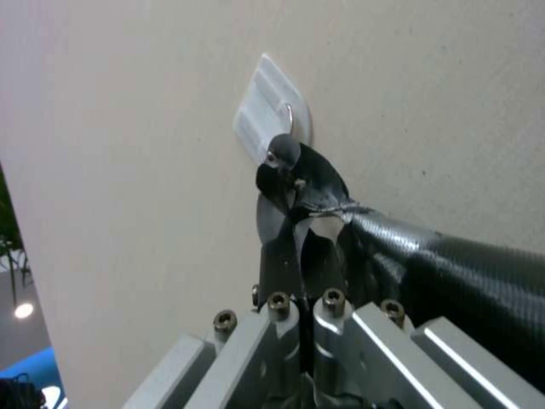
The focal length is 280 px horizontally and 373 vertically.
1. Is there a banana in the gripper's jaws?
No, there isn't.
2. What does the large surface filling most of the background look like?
It is a plain, flat, beige surface.
3. Tell me how far into the scene the spot at 304,227 sits, measured from the camera. I need it in millimeters.
Roughly 118mm
4. Relative to the camera, is point 214,209 nearer than point 434,226? True or false?
False
5. Tell me how far into the scene the hook at 272,114 sits, measured from the camera. I need it in millimeters.
Roughly 151mm
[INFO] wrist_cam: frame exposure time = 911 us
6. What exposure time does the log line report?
911 us
7. How much distance lies between point 248,215 and the spot at 304,227, point to point? I need it in millimeters.
Roughly 58mm
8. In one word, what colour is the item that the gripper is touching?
Black
